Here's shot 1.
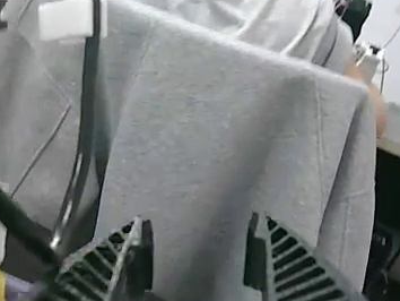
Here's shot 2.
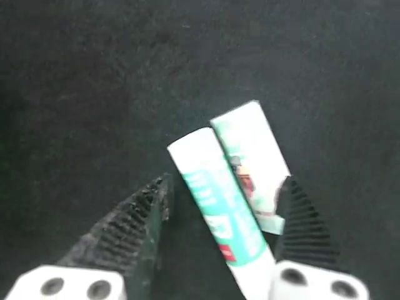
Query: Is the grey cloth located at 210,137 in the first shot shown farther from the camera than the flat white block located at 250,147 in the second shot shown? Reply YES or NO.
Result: YES
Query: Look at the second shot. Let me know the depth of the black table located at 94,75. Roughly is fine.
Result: 140 mm
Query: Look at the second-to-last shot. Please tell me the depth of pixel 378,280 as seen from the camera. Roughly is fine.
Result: 1472 mm
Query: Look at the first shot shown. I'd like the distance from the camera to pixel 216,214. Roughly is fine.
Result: 572 mm
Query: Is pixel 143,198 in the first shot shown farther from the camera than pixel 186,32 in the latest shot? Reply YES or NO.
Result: YES
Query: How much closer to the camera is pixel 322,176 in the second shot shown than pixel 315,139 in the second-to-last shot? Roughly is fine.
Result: 384 mm
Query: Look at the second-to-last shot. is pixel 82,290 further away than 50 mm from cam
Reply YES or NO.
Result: YES
